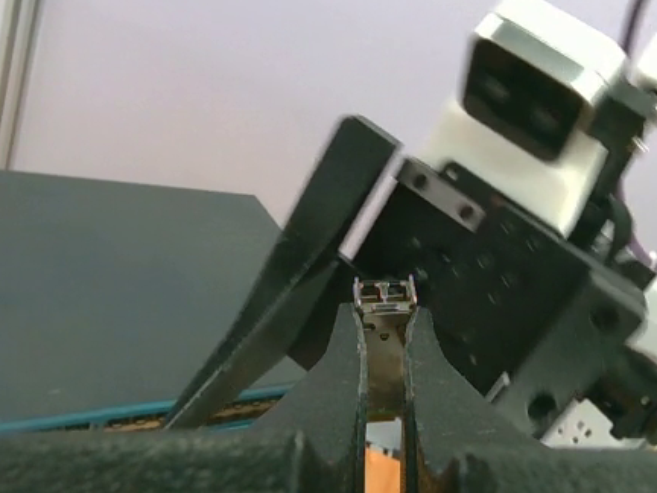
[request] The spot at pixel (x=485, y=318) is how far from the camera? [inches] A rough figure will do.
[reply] About 8 in.
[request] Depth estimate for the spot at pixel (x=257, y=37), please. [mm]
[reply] About 778 mm.
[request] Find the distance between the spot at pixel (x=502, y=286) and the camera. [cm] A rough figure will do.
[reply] About 19 cm.
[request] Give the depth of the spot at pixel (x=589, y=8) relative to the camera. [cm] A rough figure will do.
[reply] About 76 cm.
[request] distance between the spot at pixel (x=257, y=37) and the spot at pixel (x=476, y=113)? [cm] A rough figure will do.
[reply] About 64 cm.
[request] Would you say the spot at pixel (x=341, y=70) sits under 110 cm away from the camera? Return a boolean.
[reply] True
